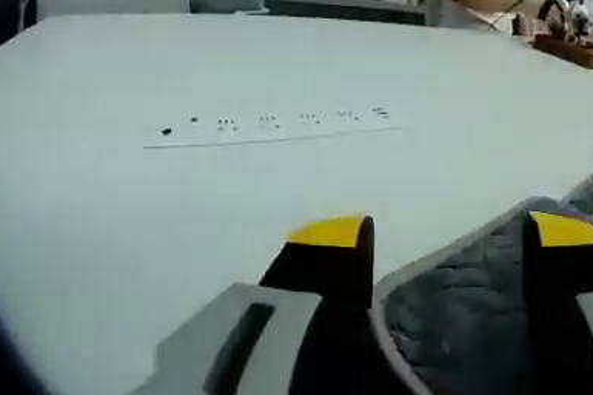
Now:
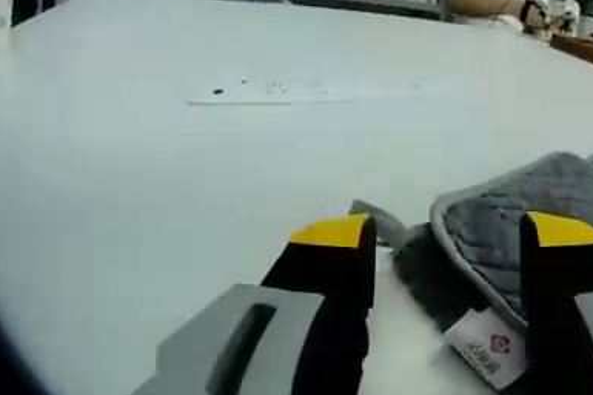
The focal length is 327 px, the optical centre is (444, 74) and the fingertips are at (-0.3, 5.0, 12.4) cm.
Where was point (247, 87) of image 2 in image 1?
[199, 125]
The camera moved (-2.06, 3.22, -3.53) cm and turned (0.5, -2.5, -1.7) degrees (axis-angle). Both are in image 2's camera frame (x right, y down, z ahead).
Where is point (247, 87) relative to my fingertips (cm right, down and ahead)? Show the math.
Match in image 1: (199, 125)
Lens distortion: too large to triangulate
Depth ≈ 27.4 cm
Right of the camera ≈ -19.0 cm
Down from the camera ≈ 1.2 cm
Offset = (right, down, depth) - fingertips = (-19.0, 1.2, 27.4) - (-0.3, 5.0, 12.4) = (-18.7, -3.8, 15.0) cm
Would closing now pinch that exact spot? no
